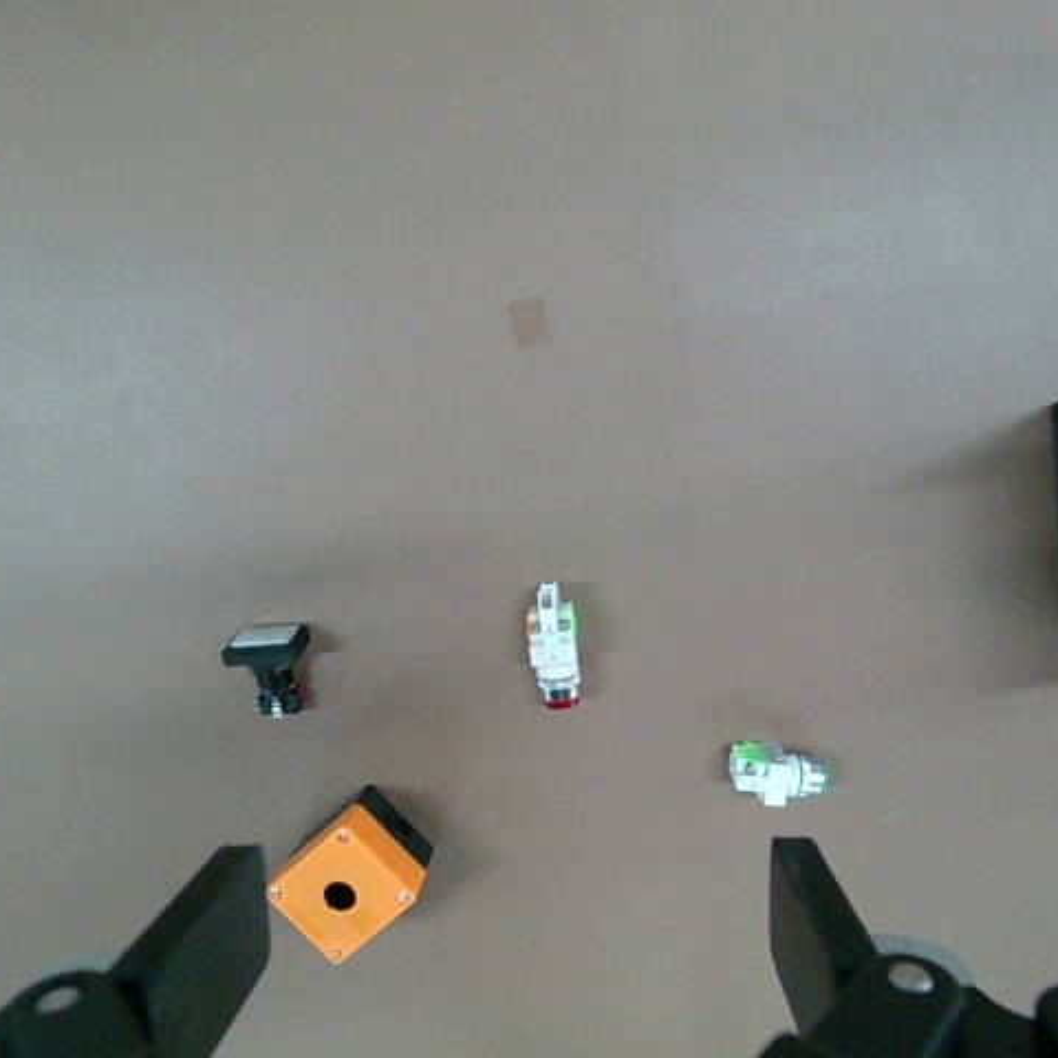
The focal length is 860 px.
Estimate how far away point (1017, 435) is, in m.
0.553
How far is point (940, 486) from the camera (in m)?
0.561
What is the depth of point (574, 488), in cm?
56.9
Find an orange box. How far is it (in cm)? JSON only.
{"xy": [358, 871], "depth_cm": 55.5}
